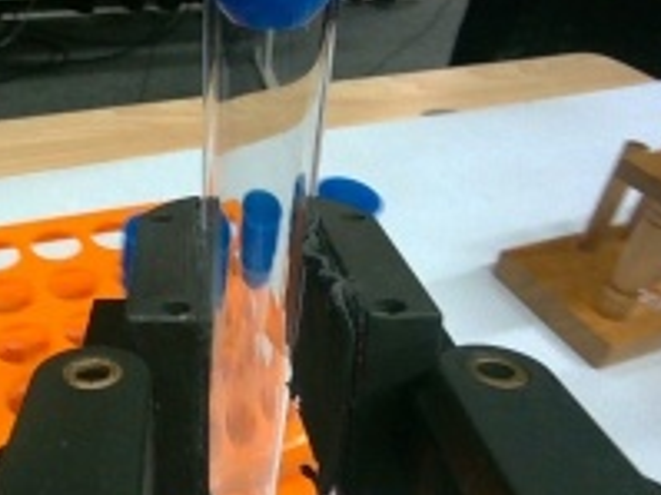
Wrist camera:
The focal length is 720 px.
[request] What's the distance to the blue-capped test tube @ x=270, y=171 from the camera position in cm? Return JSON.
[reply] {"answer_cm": 7.2}
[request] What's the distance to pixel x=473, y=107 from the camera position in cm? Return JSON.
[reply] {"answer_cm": 58.4}
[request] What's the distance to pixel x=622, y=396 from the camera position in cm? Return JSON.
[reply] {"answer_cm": 32.5}
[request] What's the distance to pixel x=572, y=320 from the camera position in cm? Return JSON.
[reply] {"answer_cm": 34.1}
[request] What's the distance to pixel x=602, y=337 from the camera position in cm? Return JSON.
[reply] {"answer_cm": 33.1}
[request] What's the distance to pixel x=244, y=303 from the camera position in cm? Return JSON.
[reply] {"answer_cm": 8.1}
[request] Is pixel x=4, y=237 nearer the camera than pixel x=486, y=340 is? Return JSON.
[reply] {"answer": true}
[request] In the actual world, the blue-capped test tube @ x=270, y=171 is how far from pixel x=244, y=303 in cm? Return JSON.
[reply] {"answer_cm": 1.7}
